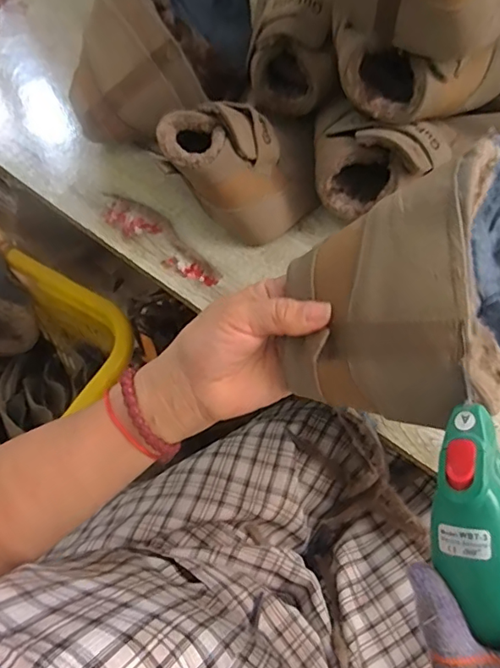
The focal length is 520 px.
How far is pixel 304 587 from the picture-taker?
18.36 inches

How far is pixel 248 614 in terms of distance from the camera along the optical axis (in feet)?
1.325

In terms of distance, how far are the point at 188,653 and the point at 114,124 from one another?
56.5cm

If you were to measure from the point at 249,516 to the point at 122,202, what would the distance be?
0.391 m

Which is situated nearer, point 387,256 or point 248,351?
point 387,256

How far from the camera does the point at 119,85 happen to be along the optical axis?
2.000 ft

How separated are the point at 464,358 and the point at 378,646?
32.1 centimetres

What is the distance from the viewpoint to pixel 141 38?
60.1 centimetres

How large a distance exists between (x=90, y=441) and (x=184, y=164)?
294mm

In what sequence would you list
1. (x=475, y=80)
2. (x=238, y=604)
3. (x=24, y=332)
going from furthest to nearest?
(x=24, y=332) → (x=475, y=80) → (x=238, y=604)

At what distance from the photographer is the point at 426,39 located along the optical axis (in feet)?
1.606

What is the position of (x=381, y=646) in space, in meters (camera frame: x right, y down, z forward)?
(0.119, 0.284, 0.440)

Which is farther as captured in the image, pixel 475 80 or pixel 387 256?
pixel 475 80

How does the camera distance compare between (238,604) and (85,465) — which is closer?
(85,465)

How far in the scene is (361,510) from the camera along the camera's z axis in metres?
0.523

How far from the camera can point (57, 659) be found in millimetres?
213

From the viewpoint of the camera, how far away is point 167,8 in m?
0.669

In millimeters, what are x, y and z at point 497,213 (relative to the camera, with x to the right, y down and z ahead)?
(185, -87, 393)

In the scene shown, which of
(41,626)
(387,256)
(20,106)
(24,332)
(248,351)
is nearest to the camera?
(41,626)

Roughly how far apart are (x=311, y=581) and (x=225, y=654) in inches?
8.04

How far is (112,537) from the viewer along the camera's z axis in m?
0.447

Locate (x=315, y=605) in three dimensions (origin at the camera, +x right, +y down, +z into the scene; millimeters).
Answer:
(61, 250, 451)

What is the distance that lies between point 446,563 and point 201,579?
0.219 m
